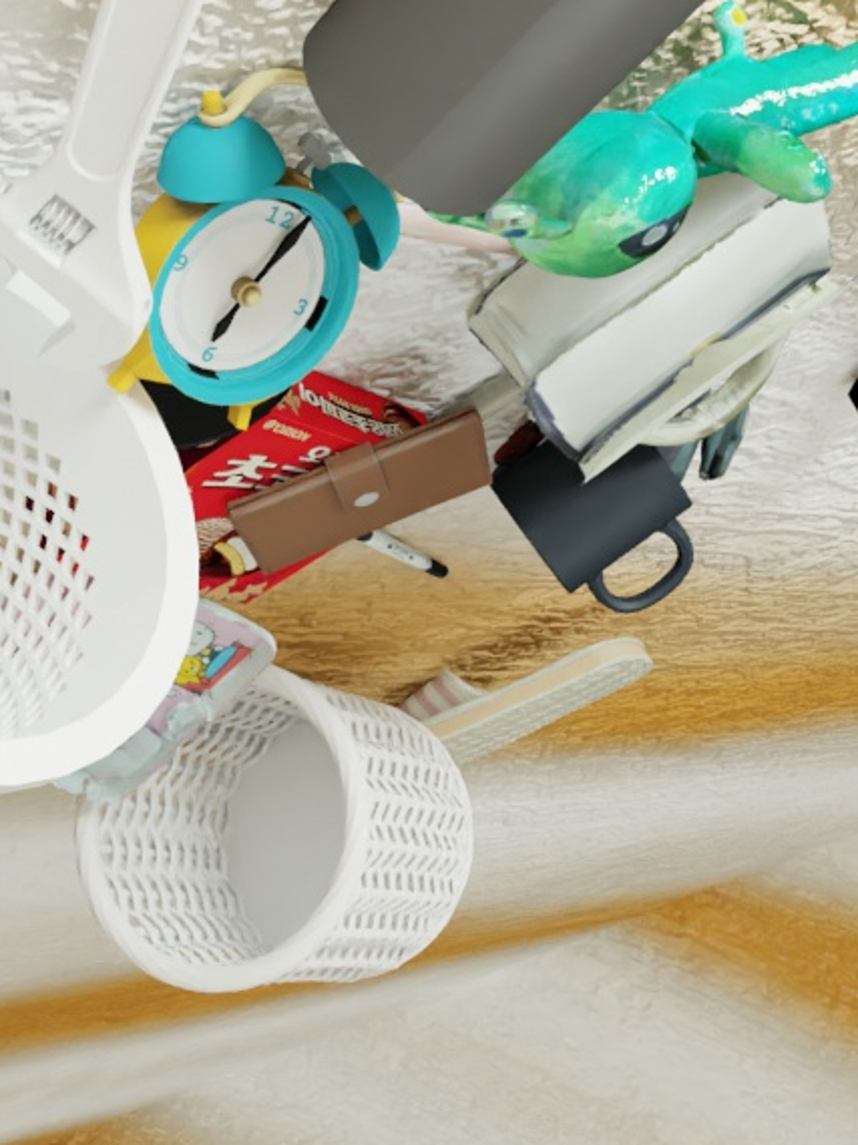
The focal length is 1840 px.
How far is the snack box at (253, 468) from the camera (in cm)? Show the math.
Endpoints: (164, 415), (427, 418)
Real size ~ 12.3 cm
Size in the image = sqrt((427 - 164)**2 + (418 - 415)**2) = 263 px
Distance = focal length * real size / size in the image = 1840 * 12.3 / 263 = 86.1 cm
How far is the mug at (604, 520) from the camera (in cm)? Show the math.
Endpoints: (499, 500), (690, 500)
Real size ~ 9.8 cm
Size in the image = 690 - 499 = 191 px
Distance = focal length * real size / size in the image = 1840 * 9.8 / 191 = 94.4 cm
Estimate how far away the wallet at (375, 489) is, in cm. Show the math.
Endpoints: (228, 544), (485, 433)
Real size ~ 13.0 cm
Size in the image = sqrt((485 - 228)**2 + (544 - 433)**2) = 280 px
Distance = focal length * real size / size in the image = 1840 * 13.0 / 280 = 85.4 cm
